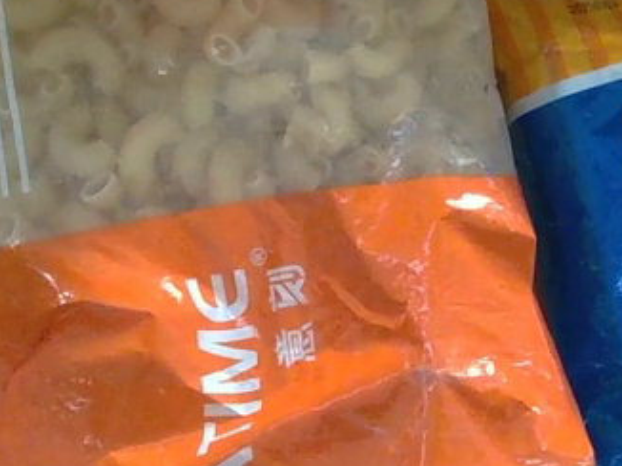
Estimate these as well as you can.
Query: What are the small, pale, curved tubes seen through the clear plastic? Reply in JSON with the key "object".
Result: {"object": "macaroni pasta"}
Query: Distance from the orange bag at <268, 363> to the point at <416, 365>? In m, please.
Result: 0.048 m
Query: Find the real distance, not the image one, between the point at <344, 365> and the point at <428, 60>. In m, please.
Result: 0.091 m
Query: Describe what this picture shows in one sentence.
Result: A close-up of a partly clear, partly orange plastic bag of macaroni with white lettering, next to a blue and yellow-orange package on the right.
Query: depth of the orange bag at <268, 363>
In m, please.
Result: 0.194 m
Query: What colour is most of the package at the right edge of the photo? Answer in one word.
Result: Blue
